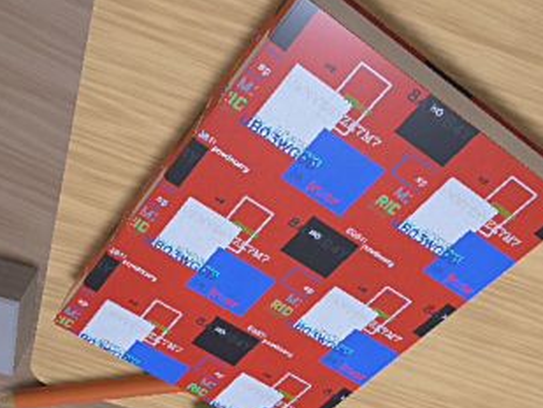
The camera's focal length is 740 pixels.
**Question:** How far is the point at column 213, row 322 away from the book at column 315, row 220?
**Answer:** approximately 71 mm

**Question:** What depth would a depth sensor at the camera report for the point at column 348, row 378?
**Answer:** approximately 323 mm

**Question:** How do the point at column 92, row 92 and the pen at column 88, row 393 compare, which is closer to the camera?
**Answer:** the point at column 92, row 92

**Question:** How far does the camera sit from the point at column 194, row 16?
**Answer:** approximately 264 mm

